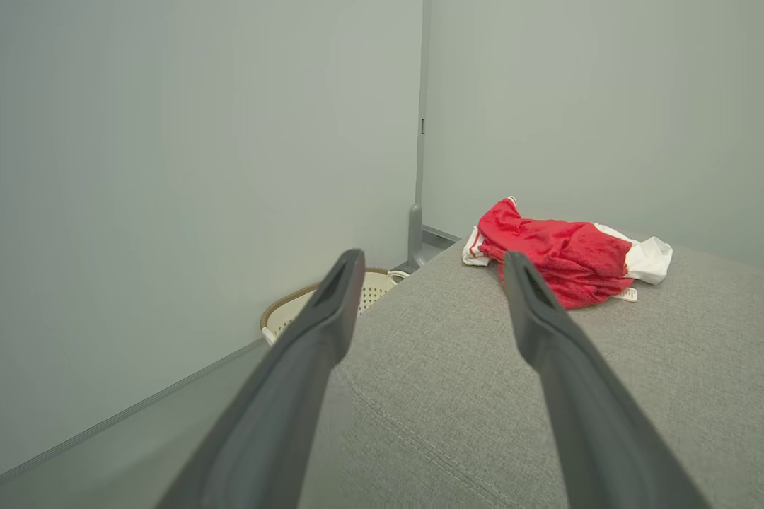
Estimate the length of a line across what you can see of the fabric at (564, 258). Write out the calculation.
Physical size ~ 20.2 cm
Edge pixels: (482, 217), (625, 289)
Size in pixels = sqrt((625 - 482)**2 + (289 - 217)**2) = 160 px
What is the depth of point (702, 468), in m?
0.23
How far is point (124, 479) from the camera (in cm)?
47.1
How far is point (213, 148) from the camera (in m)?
0.50
